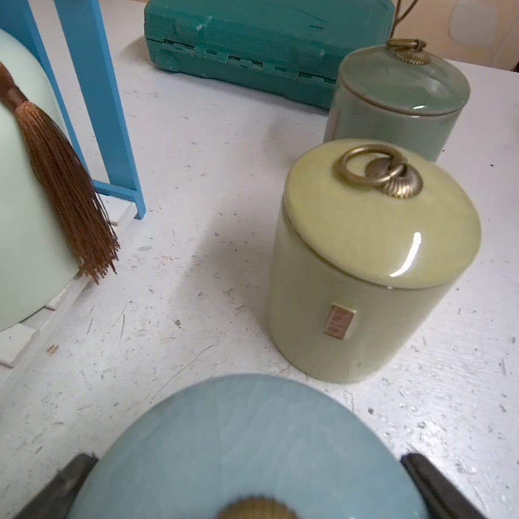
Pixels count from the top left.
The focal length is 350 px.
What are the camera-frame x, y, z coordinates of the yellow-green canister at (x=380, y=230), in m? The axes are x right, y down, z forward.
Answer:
[0.046, -0.015, 0.123]
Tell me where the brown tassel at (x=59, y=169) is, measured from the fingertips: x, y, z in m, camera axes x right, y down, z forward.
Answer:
[-0.080, -0.092, 0.051]
